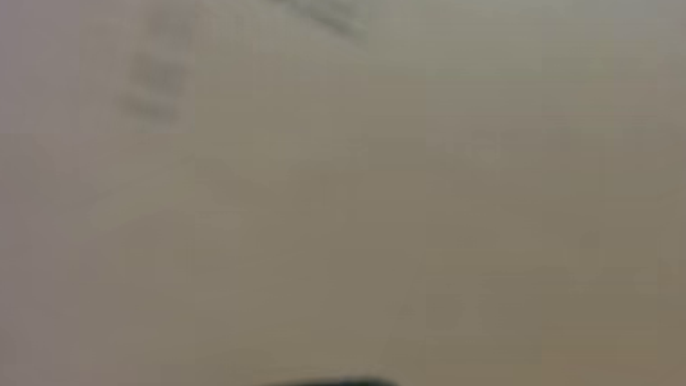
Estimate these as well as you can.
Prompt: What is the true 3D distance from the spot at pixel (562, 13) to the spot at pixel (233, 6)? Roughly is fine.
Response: They're about 7 inches apart.

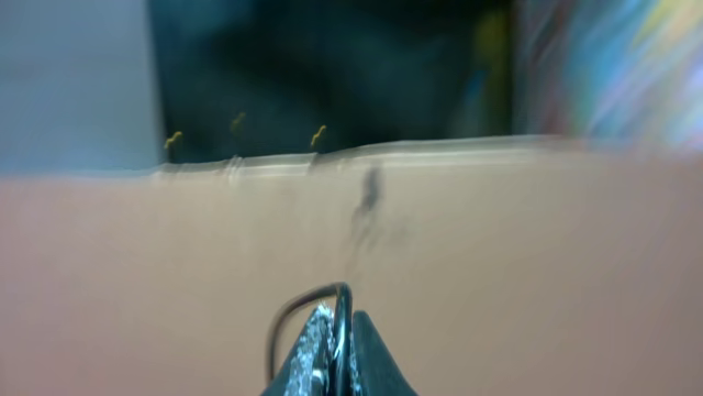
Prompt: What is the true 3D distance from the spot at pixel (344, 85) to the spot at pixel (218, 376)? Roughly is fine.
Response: They're about 93 inches apart.

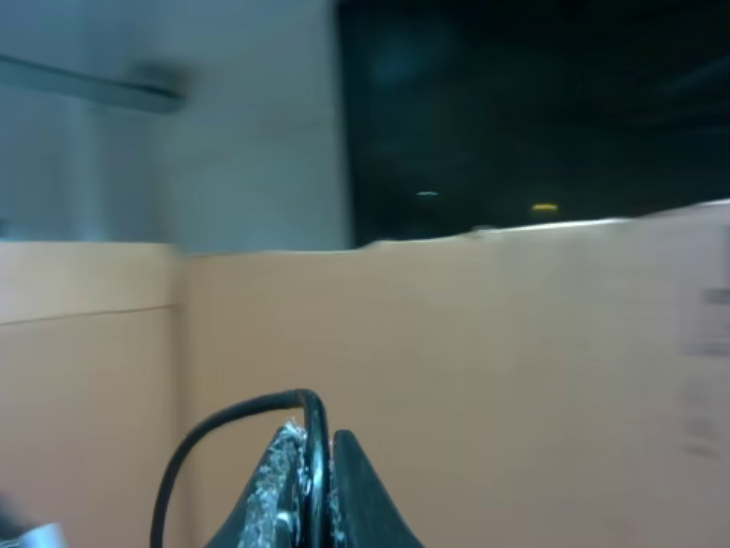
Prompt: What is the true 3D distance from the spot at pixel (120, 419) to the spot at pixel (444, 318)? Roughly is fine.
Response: They're about 28 inches apart.

